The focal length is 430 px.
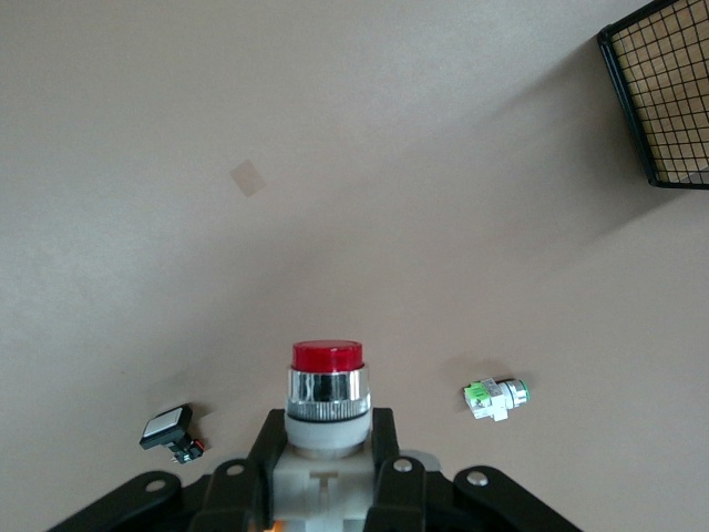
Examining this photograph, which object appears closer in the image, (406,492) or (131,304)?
(406,492)

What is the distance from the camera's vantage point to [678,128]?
373mm

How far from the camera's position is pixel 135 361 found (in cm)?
45.4

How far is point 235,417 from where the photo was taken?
1.567 ft

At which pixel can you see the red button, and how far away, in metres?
[326,382], 0.134 metres

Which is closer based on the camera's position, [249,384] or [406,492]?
[406,492]

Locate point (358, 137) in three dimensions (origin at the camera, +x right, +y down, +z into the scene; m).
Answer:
(0.000, -0.124, 0.401)

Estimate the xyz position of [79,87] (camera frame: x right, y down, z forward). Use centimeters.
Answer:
(-24.9, -16.4, 37.9)

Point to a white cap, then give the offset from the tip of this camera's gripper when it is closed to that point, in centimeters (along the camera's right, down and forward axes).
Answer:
(172,430), offset (-18.3, 10.4, 27.9)

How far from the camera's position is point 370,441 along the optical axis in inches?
5.71

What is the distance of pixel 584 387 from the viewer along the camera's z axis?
0.48m

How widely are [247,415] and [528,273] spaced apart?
341 millimetres

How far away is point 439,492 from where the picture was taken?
0.366ft

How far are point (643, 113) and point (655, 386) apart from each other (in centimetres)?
30.4

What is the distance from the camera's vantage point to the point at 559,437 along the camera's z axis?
503mm

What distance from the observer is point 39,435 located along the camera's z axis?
0.47m

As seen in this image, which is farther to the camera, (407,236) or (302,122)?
(407,236)

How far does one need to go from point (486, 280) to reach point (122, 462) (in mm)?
457

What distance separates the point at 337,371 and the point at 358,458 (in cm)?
2.8
